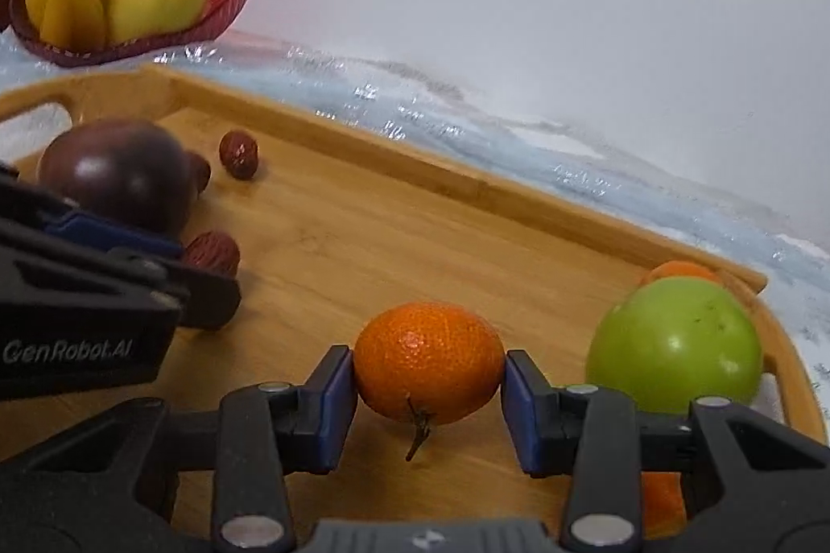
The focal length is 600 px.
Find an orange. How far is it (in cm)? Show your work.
Location: (430, 362)
Edges: (367, 407), (485, 320)
Apparent size = √((485 - 367)² + (407 - 320)²) = 147 px
Physical size ≈ 3.4 cm
Distance from the camera = focal length × physical size / apparent size = 600 × 3.4 / 147 = 13.9 cm
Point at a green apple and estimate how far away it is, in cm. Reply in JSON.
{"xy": [675, 345], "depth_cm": 16.3}
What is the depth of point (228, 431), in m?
0.081
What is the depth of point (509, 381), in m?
0.128
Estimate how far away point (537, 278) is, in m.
0.262
